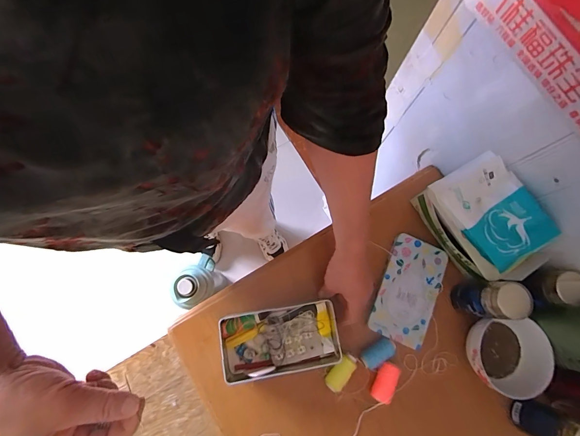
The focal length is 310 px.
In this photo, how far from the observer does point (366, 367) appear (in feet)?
1.484

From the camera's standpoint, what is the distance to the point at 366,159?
329 millimetres

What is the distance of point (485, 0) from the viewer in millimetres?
340

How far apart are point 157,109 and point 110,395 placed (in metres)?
0.222

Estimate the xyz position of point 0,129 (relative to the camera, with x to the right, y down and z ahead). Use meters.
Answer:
(-0.131, -0.040, 0.141)

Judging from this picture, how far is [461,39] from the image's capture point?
0.396 meters

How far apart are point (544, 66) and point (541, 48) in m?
0.019

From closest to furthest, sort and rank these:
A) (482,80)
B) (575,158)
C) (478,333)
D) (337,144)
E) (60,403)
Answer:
1. (60,403)
2. (337,144)
3. (575,158)
4. (482,80)
5. (478,333)

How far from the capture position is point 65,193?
0.170 meters

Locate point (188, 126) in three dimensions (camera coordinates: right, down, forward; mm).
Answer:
(-55, -50, 168)

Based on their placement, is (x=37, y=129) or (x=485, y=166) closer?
(x=37, y=129)

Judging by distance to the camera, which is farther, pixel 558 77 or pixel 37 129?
pixel 558 77

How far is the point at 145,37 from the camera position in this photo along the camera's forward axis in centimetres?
13.6

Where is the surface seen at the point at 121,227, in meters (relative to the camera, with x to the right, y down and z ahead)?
(-0.132, 0.008, 0.243)

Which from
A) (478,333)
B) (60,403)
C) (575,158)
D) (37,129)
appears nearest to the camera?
(37,129)

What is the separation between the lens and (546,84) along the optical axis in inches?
13.14

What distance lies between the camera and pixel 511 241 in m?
0.398

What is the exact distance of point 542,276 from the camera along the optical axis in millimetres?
439

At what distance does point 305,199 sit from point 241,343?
830mm

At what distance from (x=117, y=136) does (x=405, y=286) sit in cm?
44.8

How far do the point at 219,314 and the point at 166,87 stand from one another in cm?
40.1

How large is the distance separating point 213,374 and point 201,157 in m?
0.381
